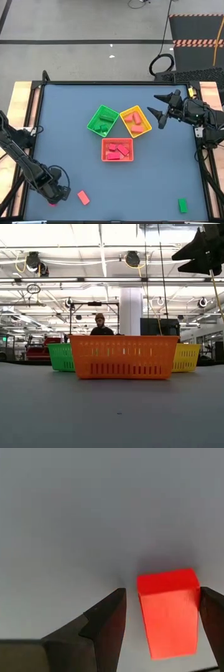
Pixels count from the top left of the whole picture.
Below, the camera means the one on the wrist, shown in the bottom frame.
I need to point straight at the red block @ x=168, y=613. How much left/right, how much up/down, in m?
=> right 0.004m, down 0.006m
